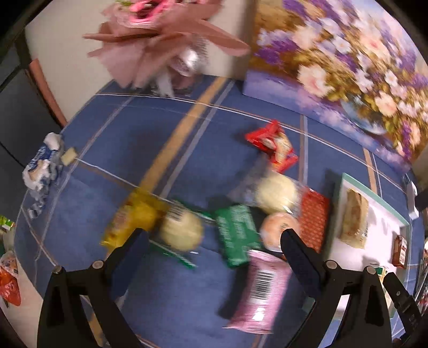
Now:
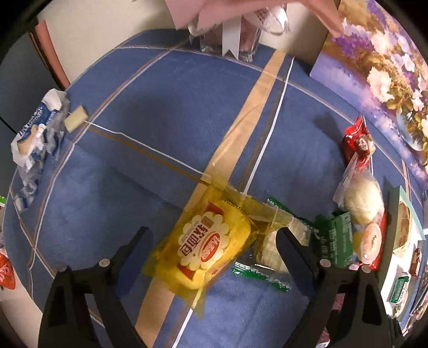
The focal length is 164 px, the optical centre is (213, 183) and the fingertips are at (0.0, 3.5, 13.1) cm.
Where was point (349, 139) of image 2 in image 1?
[254, 142]
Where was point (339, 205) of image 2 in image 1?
[237, 199]
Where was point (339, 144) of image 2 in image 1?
[258, 149]
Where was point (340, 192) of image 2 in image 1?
[241, 188]
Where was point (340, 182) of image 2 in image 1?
[243, 180]
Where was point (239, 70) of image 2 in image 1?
[176, 106]
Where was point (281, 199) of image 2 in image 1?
[188, 199]
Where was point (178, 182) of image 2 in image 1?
[123, 194]
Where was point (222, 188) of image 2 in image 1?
[144, 194]
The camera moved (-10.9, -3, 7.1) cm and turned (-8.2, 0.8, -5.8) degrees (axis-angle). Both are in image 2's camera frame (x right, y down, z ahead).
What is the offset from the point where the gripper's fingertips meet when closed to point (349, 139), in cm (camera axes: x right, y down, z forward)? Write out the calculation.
In image 1: (254, 142)
Lens distortion: too large to triangulate
Depth ~ 15.2 cm
Right of the camera ~ 17.5 cm
Down from the camera ~ -5.7 cm
From the fingertips = (right, down, depth) - fingertips = (17.5, -5.7, 15.2) - (0.0, 3.5, 13.1) = (17.5, -9.2, 2.1) cm
If I closed now, would that point be between the fingertips? no
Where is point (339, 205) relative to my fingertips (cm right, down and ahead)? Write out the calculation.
In image 1: (237, 199)
Lens distortion: too large to triangulate
Depth ~ 13.7 cm
Right of the camera ~ 13.5 cm
Down from the camera ~ 2.3 cm
From the fingertips = (right, down, depth) - fingertips = (13.5, 2.3, 13.7) - (0.0, 3.5, 13.1) = (13.5, -1.2, 0.6) cm
If I closed now, would that point be between the fingertips? no
